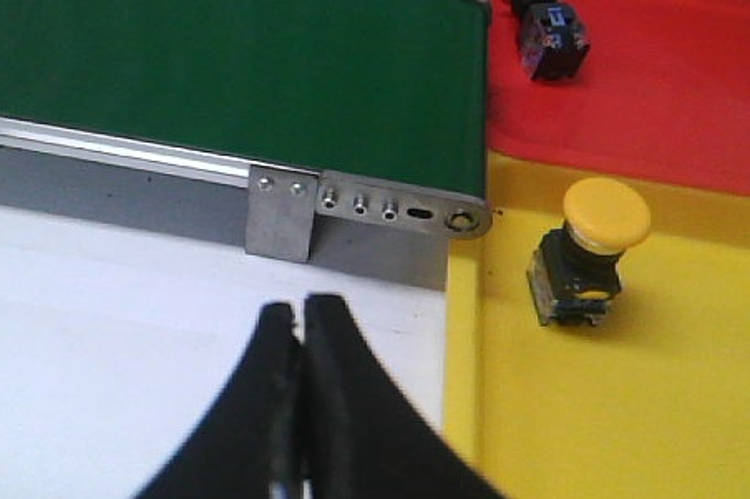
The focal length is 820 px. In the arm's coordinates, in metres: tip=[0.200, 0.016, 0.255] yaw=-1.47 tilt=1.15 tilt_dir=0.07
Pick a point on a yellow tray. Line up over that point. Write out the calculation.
Yellow tray: pixel (697, 423)
Where the gripper would land: below the picture
Gap right in the picture ≈ 0.189 m
Gap up in the picture ≈ 0.114 m
Picture right, in the arm's axes = (cos(yaw), sin(yaw)) = (cos(-1.47), sin(-1.47)) = (0.101, -0.995)
Picture up, in the arm's axes = (-sin(yaw), cos(yaw)) = (0.995, 0.101)
Move = gap right × picture right + gap up × picture up = 0.189 × (0.101, -0.995) + 0.114 × (0.995, 0.101) = (0.133, -0.177) m
New position = tip + move = (0.200, 0.016) + (0.133, -0.177) = (0.333, -0.161) m
Distance to move = √(0.133² + (-0.177)²) = 0.221 m
Already lined up (within 0.02 m)? 0.221 ≥ 0.02, so no
